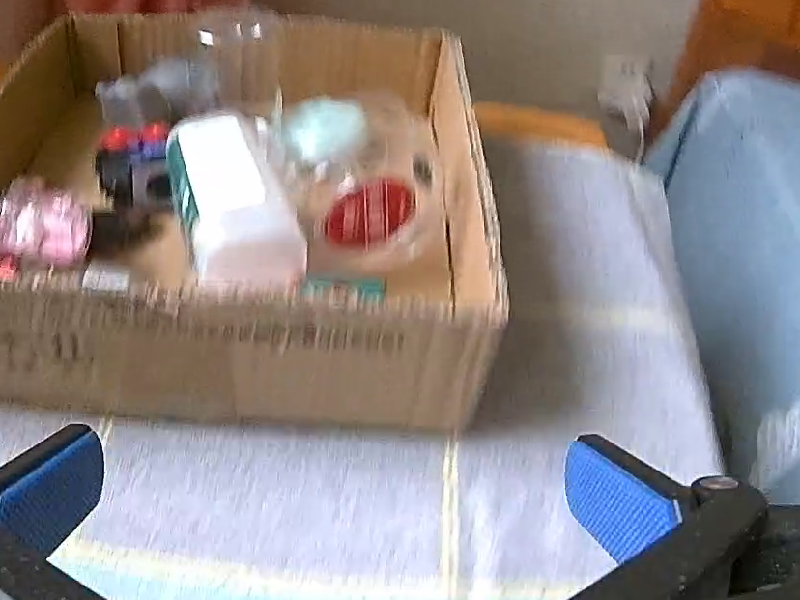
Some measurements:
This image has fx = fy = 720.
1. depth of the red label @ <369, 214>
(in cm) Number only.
32
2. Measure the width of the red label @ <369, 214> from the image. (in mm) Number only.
46
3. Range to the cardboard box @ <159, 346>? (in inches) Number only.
10
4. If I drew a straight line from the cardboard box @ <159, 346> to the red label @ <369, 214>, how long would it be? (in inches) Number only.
4
